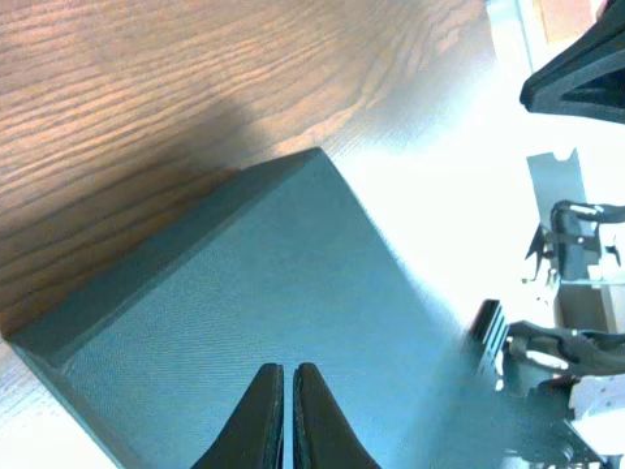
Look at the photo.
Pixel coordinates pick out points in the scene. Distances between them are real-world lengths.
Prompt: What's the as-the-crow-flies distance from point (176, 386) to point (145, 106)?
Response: About 18.8 cm, straight-line.

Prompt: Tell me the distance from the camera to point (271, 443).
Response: Estimated at 6.7 cm.

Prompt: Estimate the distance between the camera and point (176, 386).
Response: Its depth is about 19.8 cm.

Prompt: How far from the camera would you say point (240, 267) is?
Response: Roughly 23.0 cm from the viewpoint.

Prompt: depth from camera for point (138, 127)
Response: That's 27.8 cm.

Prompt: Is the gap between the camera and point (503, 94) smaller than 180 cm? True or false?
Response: True.

